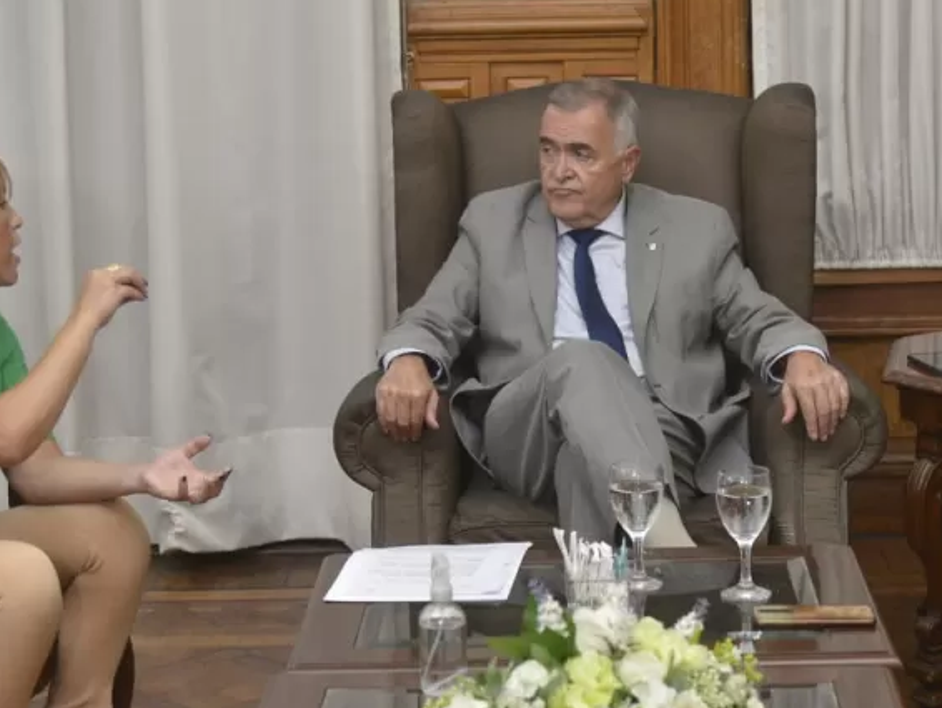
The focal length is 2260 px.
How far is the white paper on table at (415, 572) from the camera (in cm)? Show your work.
Endpoints: (338, 572), (519, 572)
Real size ≈ 23.0 cm
Size in the image = 519 - 338 = 181 px
Depth = focal length × real size / size in the image = 2260 × 23.0 / 181 = 287.2 cm
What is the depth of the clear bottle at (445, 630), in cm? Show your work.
Endpoints: (435, 548), (435, 692)
Real size ≈ 15.5 cm
Size in the image = 692 - 548 = 144 px
Depth = focal length × real size / size in the image = 2260 × 15.5 / 144 = 243.3 cm
